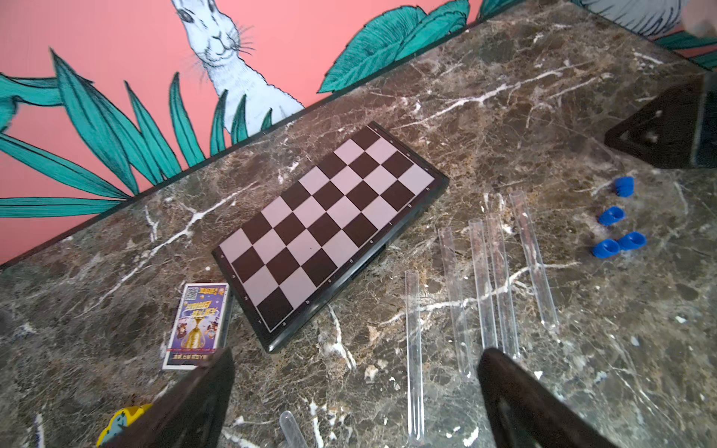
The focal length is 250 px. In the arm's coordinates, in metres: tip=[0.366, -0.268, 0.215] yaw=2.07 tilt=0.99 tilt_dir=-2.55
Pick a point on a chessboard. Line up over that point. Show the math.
Chessboard: at (329, 228)
Going straight down, the gripper lands at: (376, 364)
Offset right in the image ≈ -0.050 m
Offset up in the image ≈ 0.136 m
Image right, in the arm's axes = (cos(yaw), sin(yaw)) = (cos(2.07), sin(2.07)) = (-0.479, 0.878)
Image up, in the arm's axes = (-sin(yaw), cos(yaw)) = (-0.878, -0.479)
Move = offset right · image right + offset up · image up = -0.050 · (-0.479, 0.878) + 0.136 · (-0.878, -0.479) = (-0.095, -0.109) m
Goal = tip + move = (0.366, -0.268) + (-0.095, -0.109) = (0.271, -0.377) m
Distance to move = √((-0.095)² + (-0.109)²) = 0.145 m
Already lined up (within 0.02 m)? 0.145 ≥ 0.02, so no
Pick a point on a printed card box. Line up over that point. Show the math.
Printed card box: at (196, 325)
Going straight down, the gripper lands at: (376, 364)
Offset right in the image ≈ -0.204 m
Offset up in the image ≈ 0.036 m
Image right, in the arm's axes = (cos(yaw), sin(yaw)) = (cos(2.07), sin(2.07)) = (-0.479, 0.878)
Image up, in the arm's axes = (-sin(yaw), cos(yaw)) = (-0.878, -0.479)
Move = offset right · image right + offset up · image up = -0.204 · (-0.479, 0.878) + 0.036 · (-0.878, -0.479) = (0.066, -0.196) m
Goal = tip + move = (0.366, -0.268) + (0.066, -0.196) = (0.432, -0.464) m
Distance to move = √(0.066² + (-0.196)²) = 0.207 m
Already lined up (within 0.02 m)? 0.207 ≥ 0.02, so no
